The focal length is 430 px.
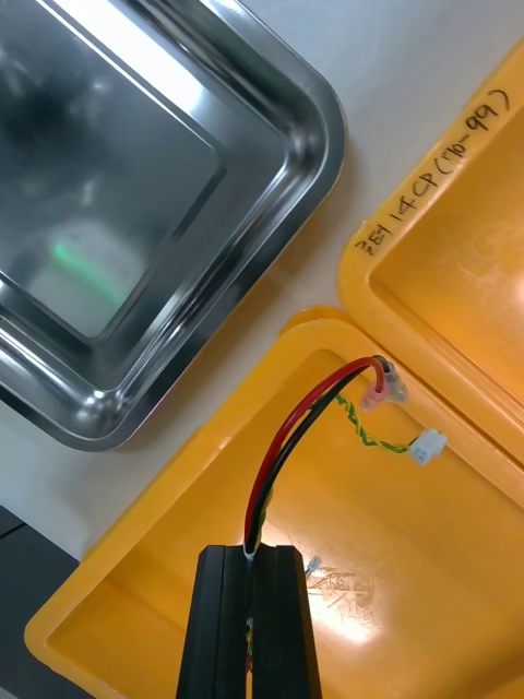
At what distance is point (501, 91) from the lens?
162mm

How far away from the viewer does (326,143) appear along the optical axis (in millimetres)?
208

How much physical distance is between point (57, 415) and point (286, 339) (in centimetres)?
17.1

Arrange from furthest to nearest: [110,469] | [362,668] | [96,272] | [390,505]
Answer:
[362,668] > [110,469] > [390,505] > [96,272]

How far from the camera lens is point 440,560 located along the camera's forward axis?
11.99 inches

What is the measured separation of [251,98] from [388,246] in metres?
0.116

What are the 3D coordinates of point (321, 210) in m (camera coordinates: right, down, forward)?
(0.039, -0.079, 0.246)

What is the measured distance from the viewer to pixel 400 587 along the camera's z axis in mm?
316

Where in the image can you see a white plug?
(429,445)

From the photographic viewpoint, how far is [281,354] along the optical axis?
205mm

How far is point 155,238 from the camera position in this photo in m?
0.260

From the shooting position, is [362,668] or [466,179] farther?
[362,668]

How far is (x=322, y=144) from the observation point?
211 mm

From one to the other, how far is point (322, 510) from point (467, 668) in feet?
0.599

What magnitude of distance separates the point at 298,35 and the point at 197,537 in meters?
0.329

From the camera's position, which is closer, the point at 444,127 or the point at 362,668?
the point at 444,127

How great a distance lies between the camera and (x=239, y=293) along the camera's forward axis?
23.7cm

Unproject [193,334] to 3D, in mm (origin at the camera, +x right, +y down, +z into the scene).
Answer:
(-34, -8, 247)
